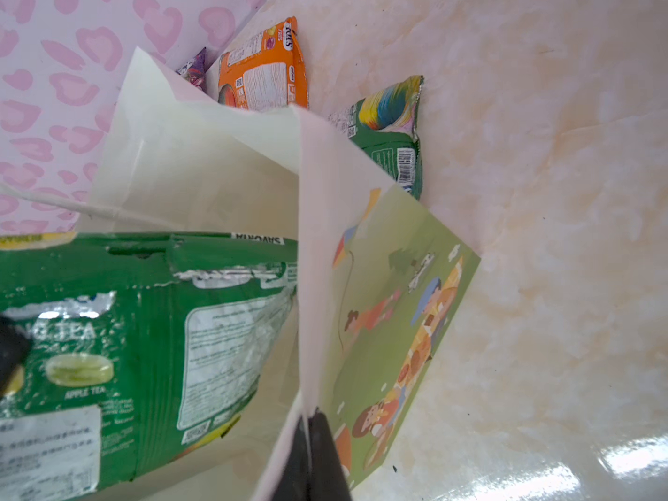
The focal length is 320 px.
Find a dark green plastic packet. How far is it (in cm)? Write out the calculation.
Location: (149, 316)
Endpoints: (74, 233), (88, 492)
Size in the image = sqrt((88 - 74)^2 + (492 - 233)^2) = 259 px
Actual size ≈ 8.0 cm
Depth = focal length * actual size / size in the image = 320 * 8.0 / 259 = 9.9 cm
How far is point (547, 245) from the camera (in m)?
0.266
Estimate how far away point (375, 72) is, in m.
0.373
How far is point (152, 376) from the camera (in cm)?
10.5
